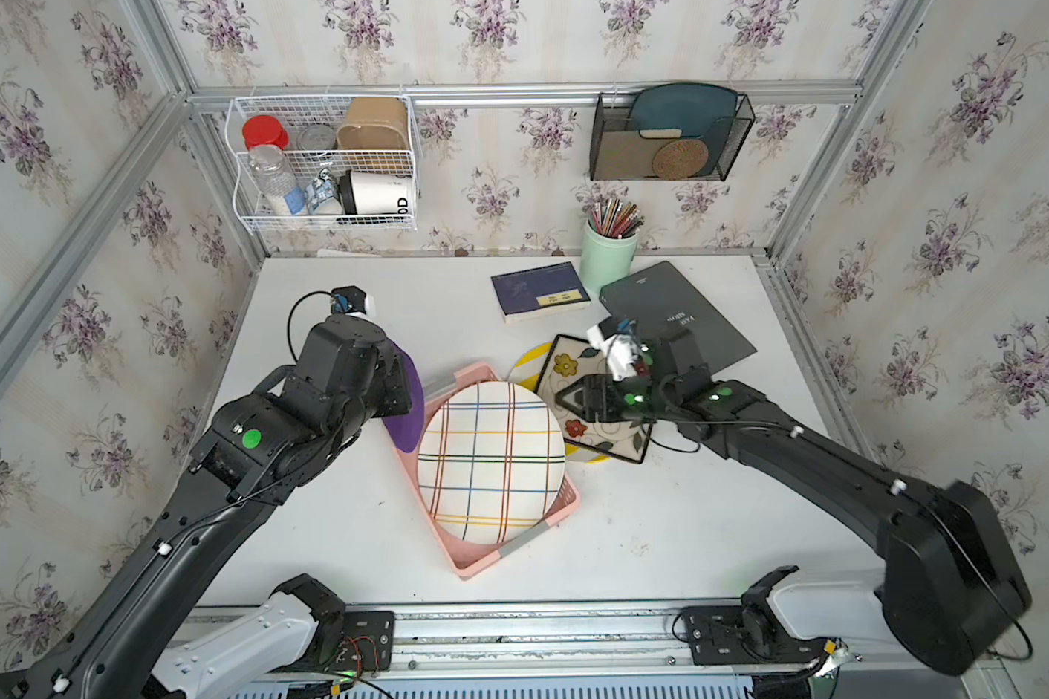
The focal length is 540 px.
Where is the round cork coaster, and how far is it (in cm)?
(677, 159), 99.6 cm
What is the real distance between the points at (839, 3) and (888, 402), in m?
0.67
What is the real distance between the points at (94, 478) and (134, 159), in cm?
46.6
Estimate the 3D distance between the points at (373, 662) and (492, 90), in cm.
91.7
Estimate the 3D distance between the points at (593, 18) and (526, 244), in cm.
50.3
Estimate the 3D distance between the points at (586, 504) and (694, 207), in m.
0.69
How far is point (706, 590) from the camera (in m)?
0.81
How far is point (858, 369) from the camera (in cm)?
102.4
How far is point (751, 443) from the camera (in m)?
0.56
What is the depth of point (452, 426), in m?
0.92
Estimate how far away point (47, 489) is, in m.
0.67
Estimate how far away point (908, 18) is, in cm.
85.6
